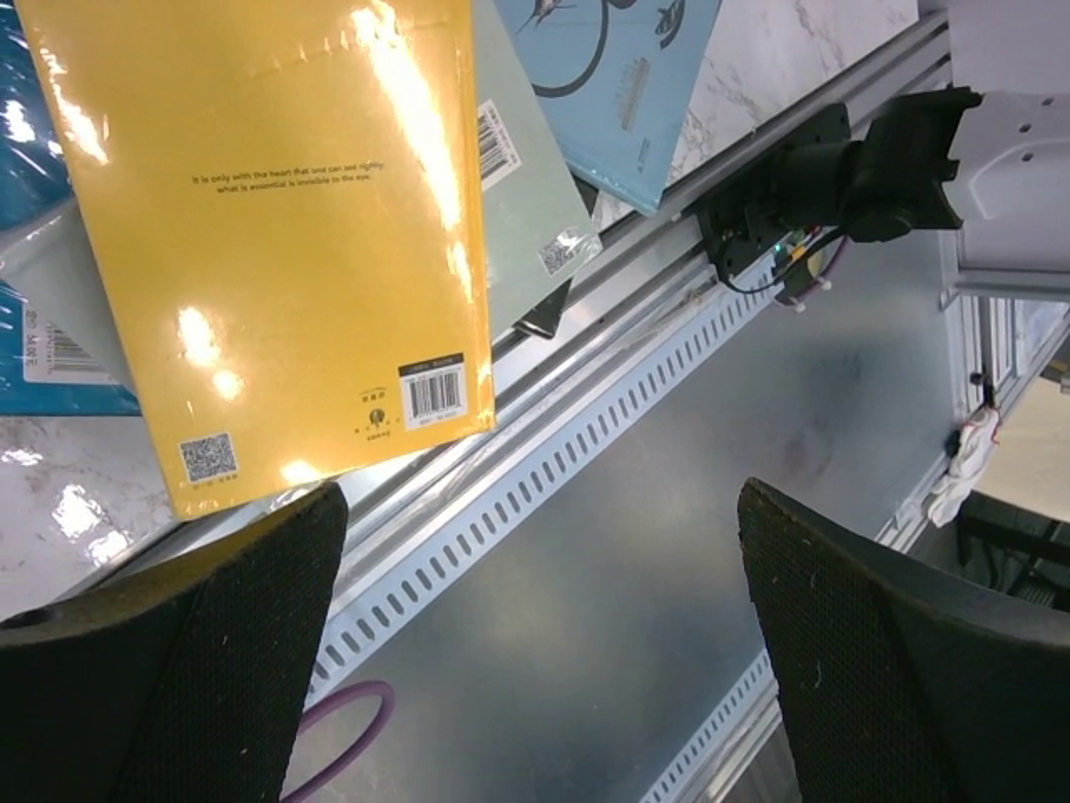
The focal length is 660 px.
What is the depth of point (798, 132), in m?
0.53
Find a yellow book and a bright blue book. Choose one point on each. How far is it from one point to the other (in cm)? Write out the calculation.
Yellow book: at (273, 154), depth: about 23.7 cm
Bright blue book: at (611, 66), depth: about 37.8 cm
Gap across the image: about 17.3 cm
Depth gap = 37.8 - 23.7 = 14.1 cm
Straight-line distance = sqrt(gap across the image^2 + depth gap^2) = sqrt(17.3^2 + 14.1^2) = 22.3 cm
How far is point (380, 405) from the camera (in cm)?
29.5
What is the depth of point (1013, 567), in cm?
312.0
